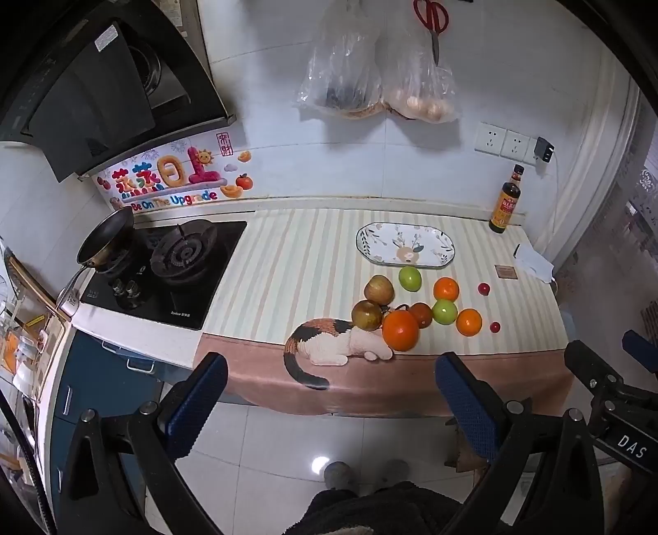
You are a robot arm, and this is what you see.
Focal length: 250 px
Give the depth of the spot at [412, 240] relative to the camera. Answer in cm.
approx. 68.0 centimetres
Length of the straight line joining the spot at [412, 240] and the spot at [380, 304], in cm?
approx. 24.2 centimetres
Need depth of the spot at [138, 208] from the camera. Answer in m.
approx. 0.843 metres
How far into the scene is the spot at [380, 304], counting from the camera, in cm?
approx. 54.7 centimetres
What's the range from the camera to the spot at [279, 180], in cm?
approx. 73.6 centimetres
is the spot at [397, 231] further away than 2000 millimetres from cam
no
